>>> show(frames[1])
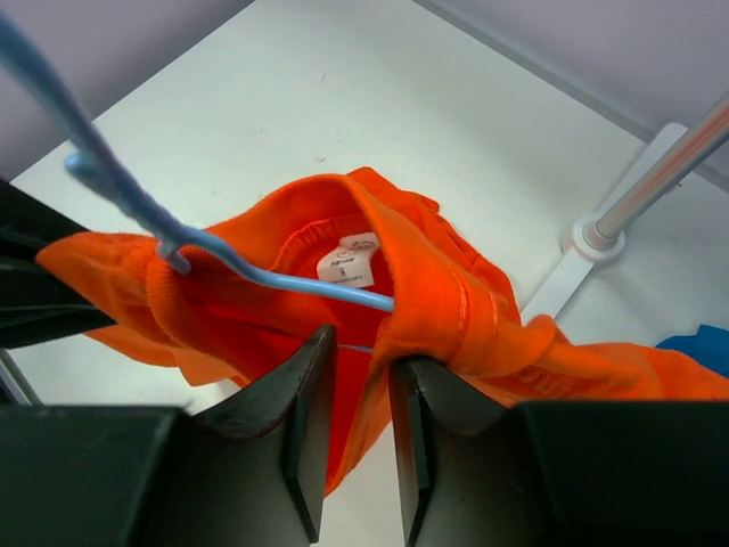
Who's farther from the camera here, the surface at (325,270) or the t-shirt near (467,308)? The surface at (325,270).
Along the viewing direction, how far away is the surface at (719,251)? 0.486 metres.
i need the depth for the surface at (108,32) 0.585 metres.
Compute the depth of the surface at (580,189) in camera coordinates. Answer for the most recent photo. 0.524 metres.
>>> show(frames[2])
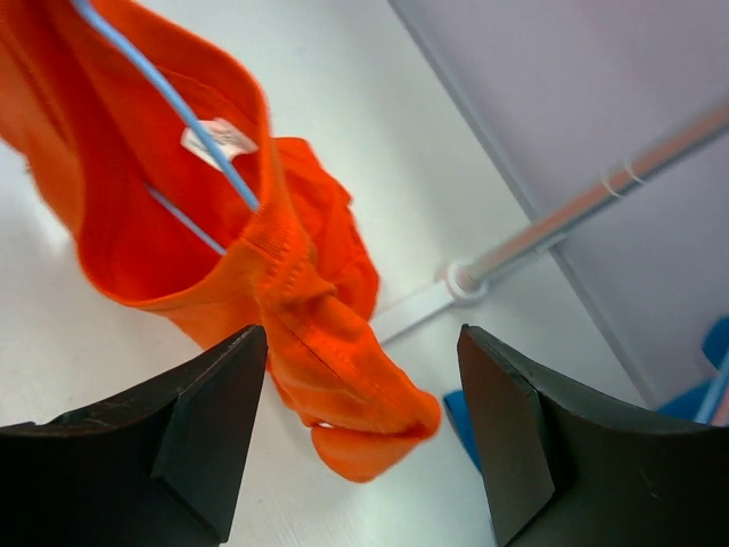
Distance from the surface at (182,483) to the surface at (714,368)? 0.621 metres.
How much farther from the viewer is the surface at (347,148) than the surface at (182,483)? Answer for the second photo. 0.516 metres.
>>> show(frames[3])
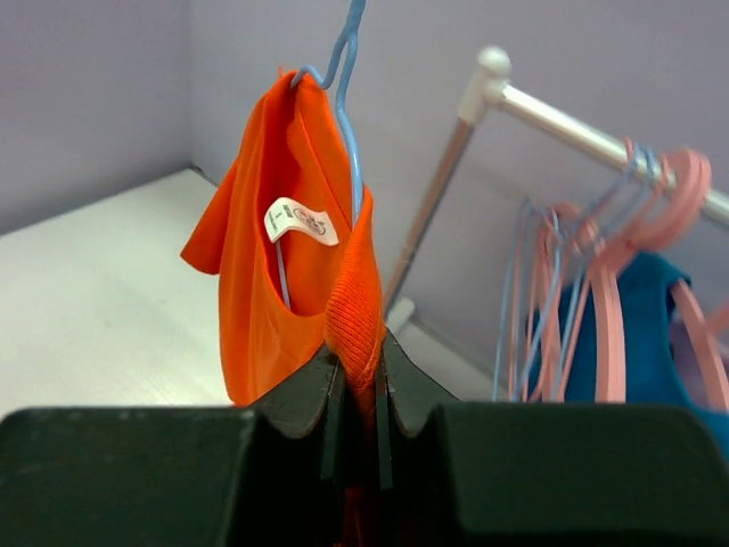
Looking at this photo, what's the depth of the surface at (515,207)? 0.650 metres.
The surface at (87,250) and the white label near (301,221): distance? 0.741 metres.
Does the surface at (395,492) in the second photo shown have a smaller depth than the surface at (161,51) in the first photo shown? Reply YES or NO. YES.
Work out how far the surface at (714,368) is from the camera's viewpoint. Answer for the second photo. 0.513 metres.
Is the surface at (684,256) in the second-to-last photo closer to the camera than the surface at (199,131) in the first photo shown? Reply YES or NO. YES.
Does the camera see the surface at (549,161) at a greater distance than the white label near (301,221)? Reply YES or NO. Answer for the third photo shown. YES.
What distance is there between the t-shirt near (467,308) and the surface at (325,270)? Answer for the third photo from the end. 0.060 metres.
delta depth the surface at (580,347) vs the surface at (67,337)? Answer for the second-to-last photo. 0.164 metres.
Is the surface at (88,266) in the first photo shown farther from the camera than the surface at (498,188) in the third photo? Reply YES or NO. NO.
